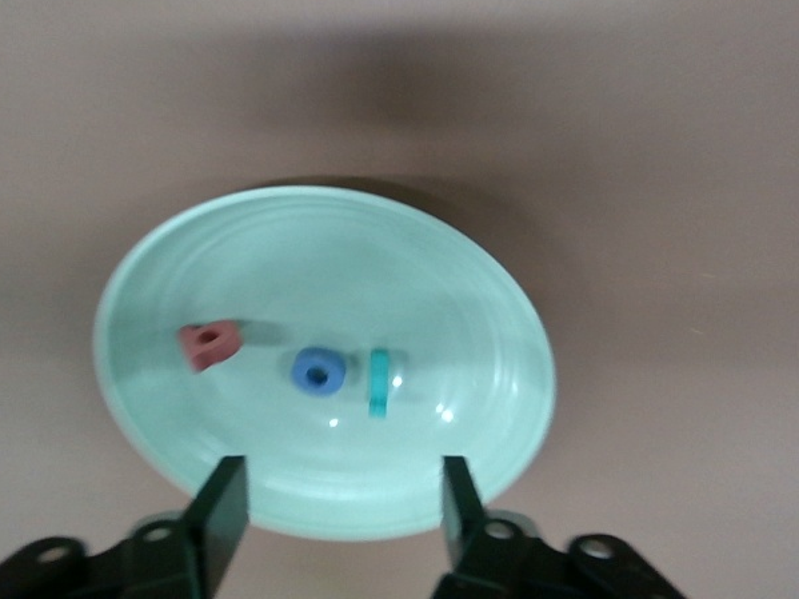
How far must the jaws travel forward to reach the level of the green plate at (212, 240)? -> Something like 5.4 centimeters.
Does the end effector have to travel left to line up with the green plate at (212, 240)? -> Yes.
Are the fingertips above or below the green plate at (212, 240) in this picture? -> In the picture, the fingertips are below the green plate at (212, 240).
